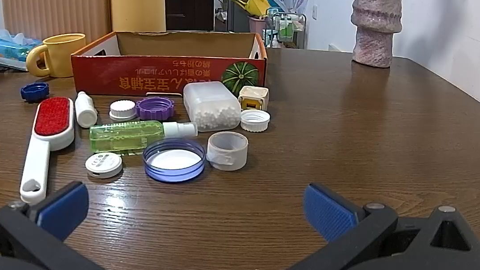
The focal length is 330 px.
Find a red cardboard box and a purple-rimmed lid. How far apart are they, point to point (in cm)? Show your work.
Red cardboard box: at (121, 63), depth ~ 52.7 cm
Purple-rimmed lid: at (153, 107), depth ~ 48.0 cm
Difference across the image ~ 9.3 cm
Depth difference = 52.7 - 48.0 = 4.7 cm
Total distance = sqrt(difference across the image**2 + depth difference**2) = sqrt(9.3**2 + 4.7**2) = 10.4 cm
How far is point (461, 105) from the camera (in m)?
0.522
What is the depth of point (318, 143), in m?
0.402
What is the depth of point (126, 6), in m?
0.761
